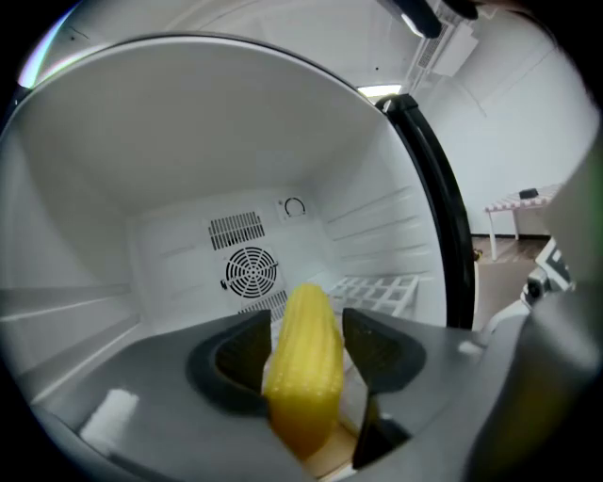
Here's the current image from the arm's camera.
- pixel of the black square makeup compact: No black square makeup compact in view
- the fan vent distance to camera: 22.5 centimetres
- the spot at pixel (295,180) z distance from camera: 27.4 centimetres
